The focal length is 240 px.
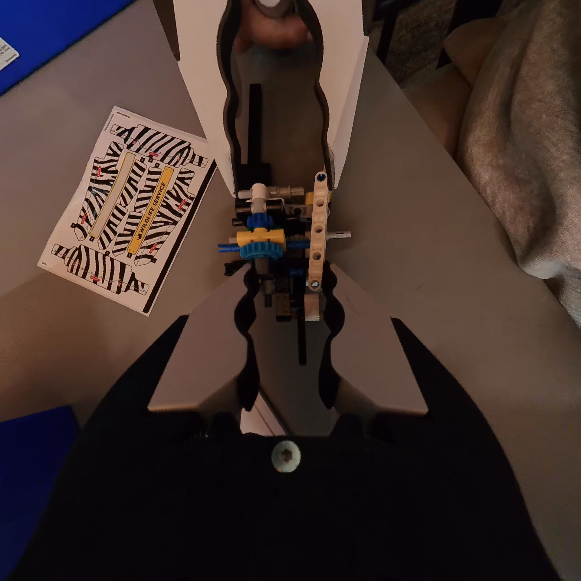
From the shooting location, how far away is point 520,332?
15.7 cm

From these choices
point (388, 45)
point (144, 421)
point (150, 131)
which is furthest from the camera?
point (388, 45)

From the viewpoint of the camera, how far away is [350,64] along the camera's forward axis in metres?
0.112

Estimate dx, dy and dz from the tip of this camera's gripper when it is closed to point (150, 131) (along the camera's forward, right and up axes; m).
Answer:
(0.046, -0.114, 0.115)

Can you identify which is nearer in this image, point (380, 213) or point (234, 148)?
point (234, 148)

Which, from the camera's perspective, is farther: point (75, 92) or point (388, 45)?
point (388, 45)

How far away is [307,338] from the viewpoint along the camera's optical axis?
169 mm

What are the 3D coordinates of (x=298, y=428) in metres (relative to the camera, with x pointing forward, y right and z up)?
(0.163, 0.005, -0.092)

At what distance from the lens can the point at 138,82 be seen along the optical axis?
0.674 feet

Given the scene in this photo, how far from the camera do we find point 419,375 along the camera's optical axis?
72 millimetres

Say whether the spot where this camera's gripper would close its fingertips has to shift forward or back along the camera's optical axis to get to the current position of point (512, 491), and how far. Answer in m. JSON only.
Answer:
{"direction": "back", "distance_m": 0.104}

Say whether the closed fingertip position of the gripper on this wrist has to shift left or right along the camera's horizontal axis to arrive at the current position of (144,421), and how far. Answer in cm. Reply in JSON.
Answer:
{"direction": "left", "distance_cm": 3.6}

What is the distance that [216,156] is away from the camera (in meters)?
0.135

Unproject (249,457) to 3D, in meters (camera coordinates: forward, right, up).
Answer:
(0.050, -0.008, -0.034)

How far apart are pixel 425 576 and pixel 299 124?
22.8 centimetres

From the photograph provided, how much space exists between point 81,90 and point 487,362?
38.0 cm

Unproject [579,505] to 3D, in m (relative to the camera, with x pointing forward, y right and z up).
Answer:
(0.143, 0.169, -0.126)

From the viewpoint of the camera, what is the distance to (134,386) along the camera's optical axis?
6.8 cm

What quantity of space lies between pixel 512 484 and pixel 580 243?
0.136 metres

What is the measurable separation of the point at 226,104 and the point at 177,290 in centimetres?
12.3

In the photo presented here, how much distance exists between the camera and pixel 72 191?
20.1 centimetres

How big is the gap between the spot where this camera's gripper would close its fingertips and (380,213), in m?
0.079

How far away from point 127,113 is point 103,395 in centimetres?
22.5

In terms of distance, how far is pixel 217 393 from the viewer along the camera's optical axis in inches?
2.60

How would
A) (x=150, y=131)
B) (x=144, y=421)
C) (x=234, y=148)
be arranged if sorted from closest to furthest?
(x=144, y=421) → (x=234, y=148) → (x=150, y=131)

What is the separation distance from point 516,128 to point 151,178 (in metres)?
0.253
